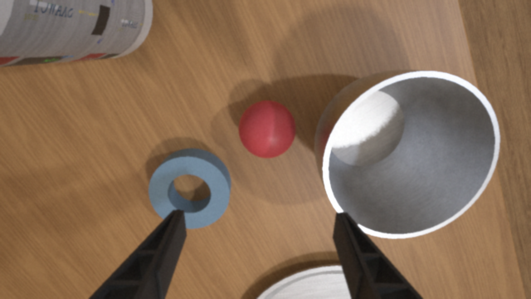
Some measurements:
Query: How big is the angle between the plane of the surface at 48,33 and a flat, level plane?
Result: 90°
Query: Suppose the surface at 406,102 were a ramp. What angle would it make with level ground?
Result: 60°
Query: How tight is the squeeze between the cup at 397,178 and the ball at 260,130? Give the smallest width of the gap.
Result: 0.5 in
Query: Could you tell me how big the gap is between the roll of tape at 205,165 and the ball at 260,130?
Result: 1.0 in
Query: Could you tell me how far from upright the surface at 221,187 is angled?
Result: 90°
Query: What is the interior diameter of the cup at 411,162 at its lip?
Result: 3.6 in
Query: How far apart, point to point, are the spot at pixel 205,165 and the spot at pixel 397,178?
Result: 5.6 in
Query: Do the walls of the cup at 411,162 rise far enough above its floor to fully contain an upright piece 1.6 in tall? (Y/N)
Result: Y
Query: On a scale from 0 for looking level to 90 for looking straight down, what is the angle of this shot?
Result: 71°
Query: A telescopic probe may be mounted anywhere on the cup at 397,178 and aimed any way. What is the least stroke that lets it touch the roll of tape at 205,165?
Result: 2.6 in
